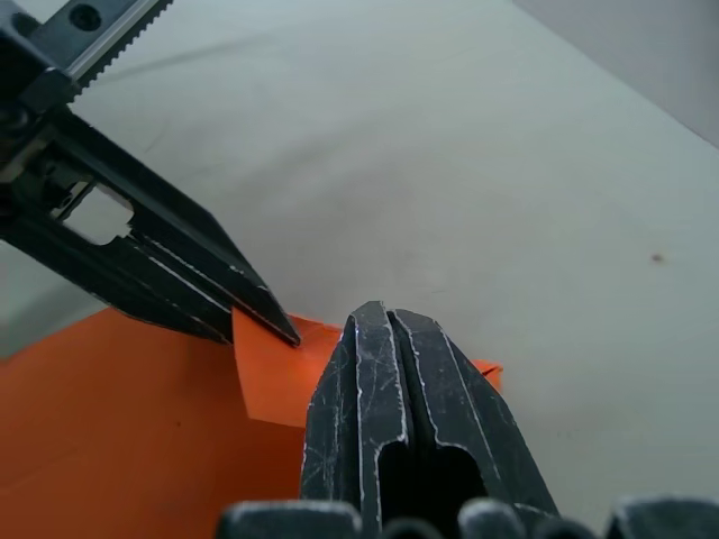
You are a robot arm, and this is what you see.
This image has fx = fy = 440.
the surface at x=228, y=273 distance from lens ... 0.11 m
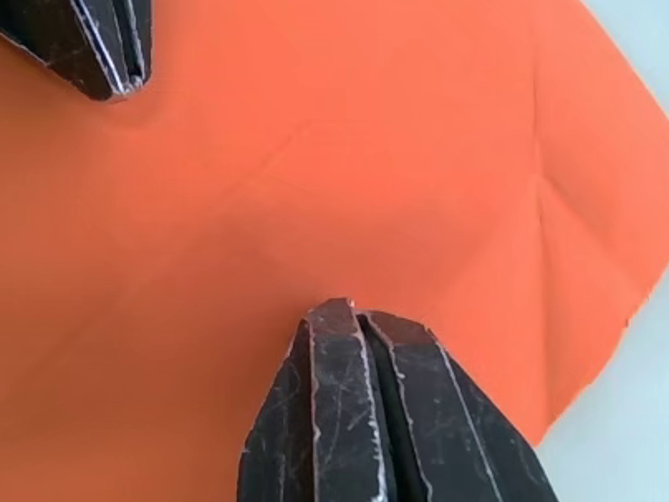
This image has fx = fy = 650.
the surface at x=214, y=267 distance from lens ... 0.10 m
